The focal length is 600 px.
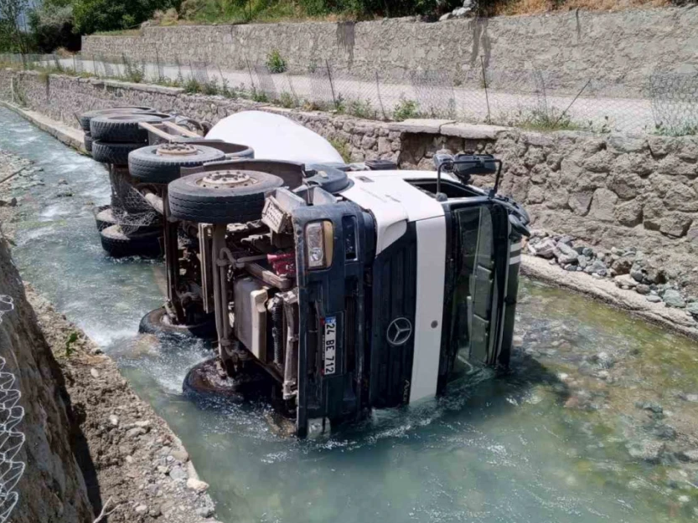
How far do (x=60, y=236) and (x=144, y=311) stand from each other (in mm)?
3513

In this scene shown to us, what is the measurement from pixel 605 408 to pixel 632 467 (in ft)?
2.29

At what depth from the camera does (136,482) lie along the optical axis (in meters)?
3.30

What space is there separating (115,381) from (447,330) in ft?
7.67

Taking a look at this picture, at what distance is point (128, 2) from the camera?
35.2 m

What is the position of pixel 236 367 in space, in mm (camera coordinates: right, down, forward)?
(-924, 875, 4948)

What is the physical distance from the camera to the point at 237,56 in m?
20.2

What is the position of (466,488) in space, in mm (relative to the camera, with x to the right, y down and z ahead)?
(769, 1490, 3957)

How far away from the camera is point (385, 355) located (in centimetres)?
411

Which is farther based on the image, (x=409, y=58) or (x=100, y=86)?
(x=100, y=86)

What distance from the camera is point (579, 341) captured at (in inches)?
226

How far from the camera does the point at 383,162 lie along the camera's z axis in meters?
5.89

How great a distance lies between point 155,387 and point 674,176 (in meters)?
5.62

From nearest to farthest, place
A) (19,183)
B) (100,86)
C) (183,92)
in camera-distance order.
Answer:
(19,183)
(183,92)
(100,86)

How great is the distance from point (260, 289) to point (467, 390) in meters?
1.91

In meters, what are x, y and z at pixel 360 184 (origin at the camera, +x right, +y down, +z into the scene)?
(0.09, -0.58, 4.55)

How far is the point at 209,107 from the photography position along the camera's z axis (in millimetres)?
14101

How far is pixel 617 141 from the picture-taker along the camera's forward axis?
6906mm

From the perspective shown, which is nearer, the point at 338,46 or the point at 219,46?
the point at 338,46

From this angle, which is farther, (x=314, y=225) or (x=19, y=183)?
(x=19, y=183)

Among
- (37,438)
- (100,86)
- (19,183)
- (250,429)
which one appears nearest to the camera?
(37,438)

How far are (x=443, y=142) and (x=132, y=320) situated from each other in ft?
15.9

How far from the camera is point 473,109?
988 centimetres
